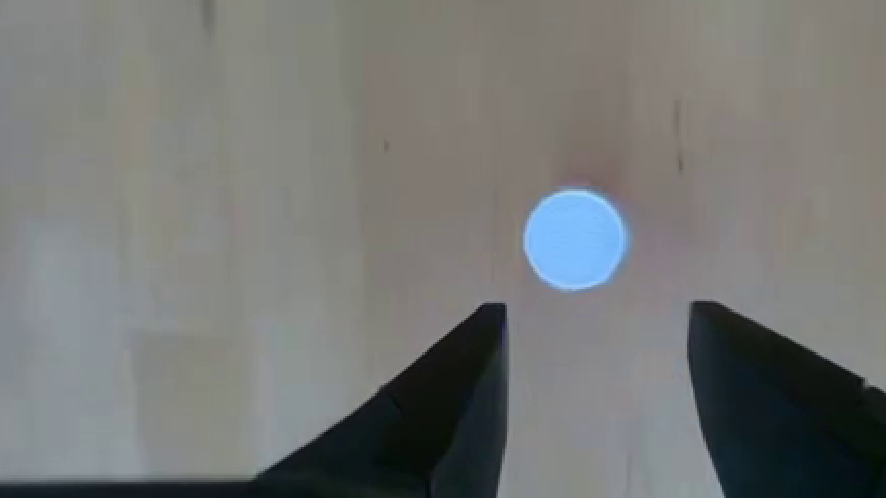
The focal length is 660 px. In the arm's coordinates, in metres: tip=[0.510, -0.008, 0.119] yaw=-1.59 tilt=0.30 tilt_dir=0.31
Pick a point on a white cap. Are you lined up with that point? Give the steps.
White cap: pixel (575, 242)
Spot straight below the gripper: (604, 276)
Error right in the picture ~ -0.008 m
Error up in the picture ~ 0.009 m
Picture right, in the arm's axes = (cos(yaw), sin(yaw)) = (cos(-1.59), sin(-1.59)) = (-0.019, -1.000)
Picture up, in the arm's axes = (-sin(yaw), cos(yaw)) = (1.000, -0.019)
Move = error right * picture right + error up * picture up = -0.008 * (-0.019, -1.000) + 0.009 * (1.000, -0.019) = (0.009, 0.008) m
Target = tip + move = (0.510, -0.008) + (0.009, 0.008) = (0.519, 0.000) m
Length of the move = sqrt(0.009**2 + 0.008**2) = 0.012 m
Lined up (within 0.02 m)? 0.012 < 0.02, so yes
